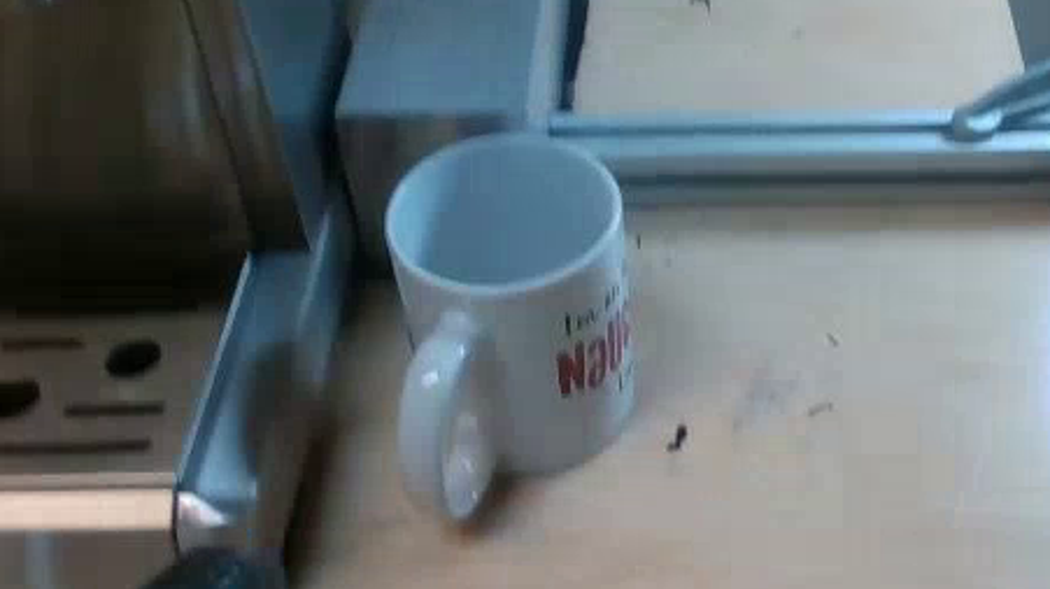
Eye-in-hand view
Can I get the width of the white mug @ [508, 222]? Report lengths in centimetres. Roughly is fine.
The white mug @ [508, 222]: about 7 cm.
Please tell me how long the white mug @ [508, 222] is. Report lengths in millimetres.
It comes to about 121 mm.
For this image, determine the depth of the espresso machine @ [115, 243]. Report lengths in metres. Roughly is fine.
0.53 m.
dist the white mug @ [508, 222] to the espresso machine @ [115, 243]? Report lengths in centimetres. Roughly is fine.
15 cm
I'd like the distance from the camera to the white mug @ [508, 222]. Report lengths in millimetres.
523 mm or so.
